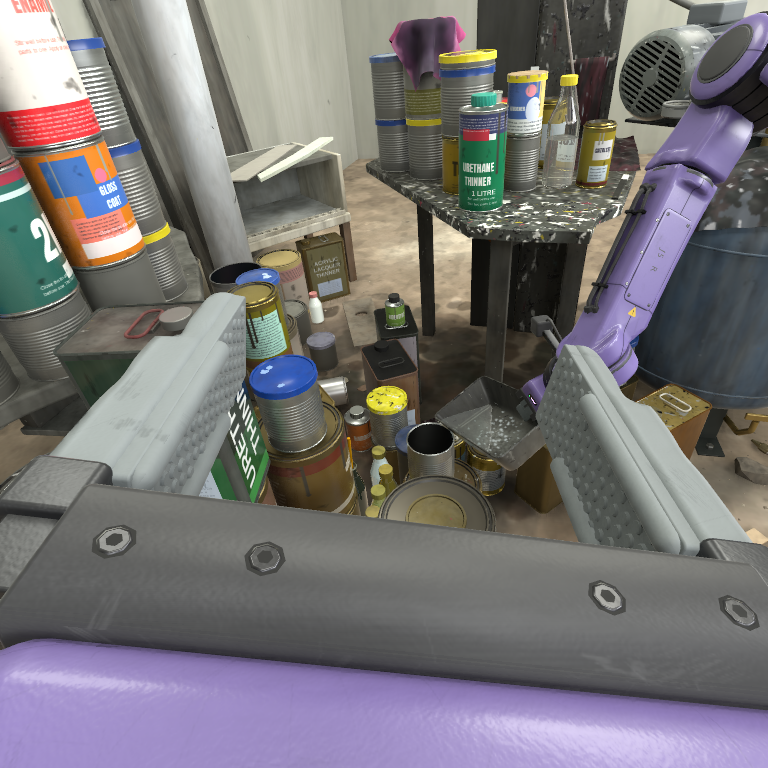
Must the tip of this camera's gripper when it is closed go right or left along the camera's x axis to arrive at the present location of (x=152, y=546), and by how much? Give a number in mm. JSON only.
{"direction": "left", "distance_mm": 33}

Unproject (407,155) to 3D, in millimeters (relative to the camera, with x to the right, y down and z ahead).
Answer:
(57, -553, 1191)

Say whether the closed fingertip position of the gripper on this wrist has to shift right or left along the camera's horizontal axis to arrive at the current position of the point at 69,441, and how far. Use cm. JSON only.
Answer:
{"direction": "left", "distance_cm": 5.9}

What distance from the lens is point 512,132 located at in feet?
3.109

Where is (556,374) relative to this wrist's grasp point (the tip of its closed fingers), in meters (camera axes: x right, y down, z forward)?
(0.047, 0.005, -0.004)

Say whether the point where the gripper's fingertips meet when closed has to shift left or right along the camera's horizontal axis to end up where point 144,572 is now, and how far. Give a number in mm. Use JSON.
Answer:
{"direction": "left", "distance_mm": 32}

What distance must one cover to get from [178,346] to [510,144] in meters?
1.011

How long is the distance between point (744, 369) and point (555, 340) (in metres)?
0.630

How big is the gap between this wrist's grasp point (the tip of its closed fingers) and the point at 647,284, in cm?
52.6

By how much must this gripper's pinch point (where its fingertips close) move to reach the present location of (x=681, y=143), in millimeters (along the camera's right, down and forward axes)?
(330, -264, 402)

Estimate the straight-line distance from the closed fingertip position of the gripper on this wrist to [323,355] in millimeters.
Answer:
1469

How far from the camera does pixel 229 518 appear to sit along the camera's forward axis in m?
0.064

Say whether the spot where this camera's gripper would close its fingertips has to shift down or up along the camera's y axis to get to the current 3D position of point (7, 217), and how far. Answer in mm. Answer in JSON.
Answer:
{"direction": "up", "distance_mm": 179}

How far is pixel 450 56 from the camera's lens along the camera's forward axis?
88.2cm

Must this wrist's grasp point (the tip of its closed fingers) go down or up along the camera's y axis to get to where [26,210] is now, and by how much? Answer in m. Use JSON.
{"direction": "up", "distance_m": 0.193}

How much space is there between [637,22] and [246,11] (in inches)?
92.62

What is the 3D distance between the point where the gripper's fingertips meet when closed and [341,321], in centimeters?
177.4

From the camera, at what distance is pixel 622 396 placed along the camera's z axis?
126 millimetres

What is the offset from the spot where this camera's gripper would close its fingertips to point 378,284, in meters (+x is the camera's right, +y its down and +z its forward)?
(-0.029, -0.424, 1.982)

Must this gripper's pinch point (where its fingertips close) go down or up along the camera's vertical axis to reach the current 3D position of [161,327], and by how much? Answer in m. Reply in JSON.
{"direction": "up", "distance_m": 0.060}
